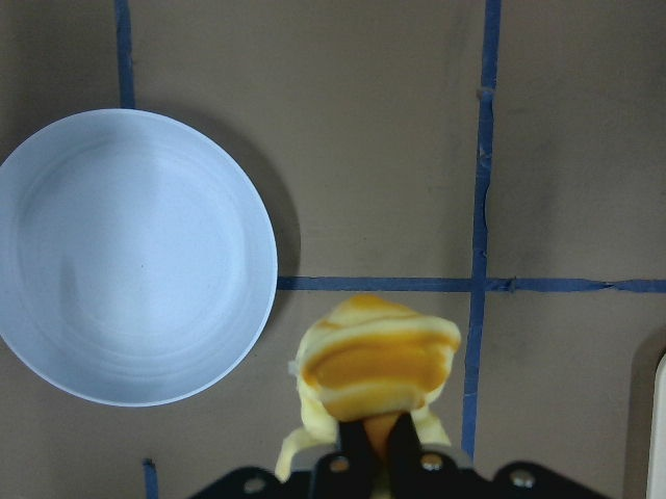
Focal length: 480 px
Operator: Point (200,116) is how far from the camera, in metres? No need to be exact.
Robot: 0.33 m
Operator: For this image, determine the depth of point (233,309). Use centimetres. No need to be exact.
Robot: 35 cm
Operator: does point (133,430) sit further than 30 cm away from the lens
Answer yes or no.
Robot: yes
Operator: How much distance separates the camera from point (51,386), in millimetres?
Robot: 373 mm
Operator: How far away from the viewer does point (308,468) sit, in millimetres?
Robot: 119 mm
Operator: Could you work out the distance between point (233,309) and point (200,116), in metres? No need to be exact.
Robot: 0.14 m
